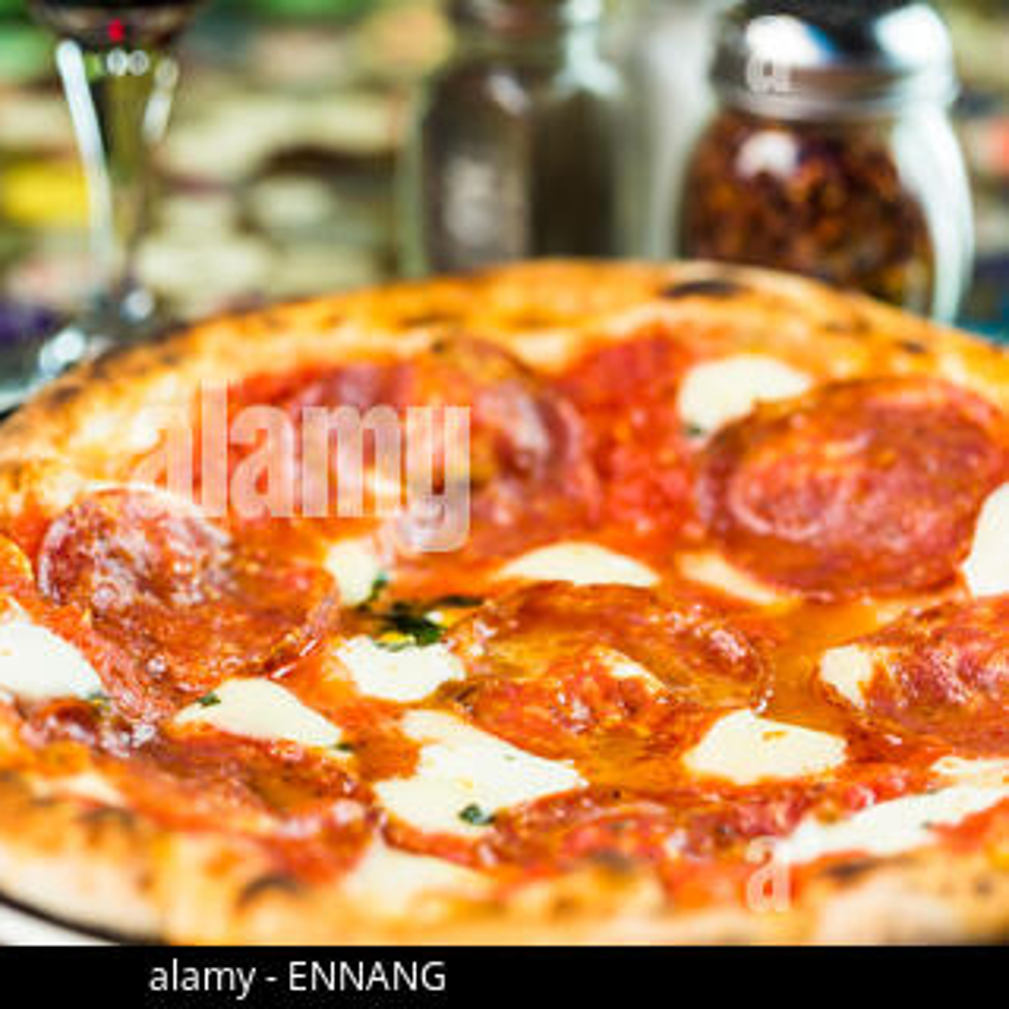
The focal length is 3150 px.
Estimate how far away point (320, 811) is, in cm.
55.4
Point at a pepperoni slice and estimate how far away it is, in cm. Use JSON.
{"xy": [468, 474], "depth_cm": 69.0}
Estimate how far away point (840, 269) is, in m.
0.77
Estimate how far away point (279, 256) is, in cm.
91.1
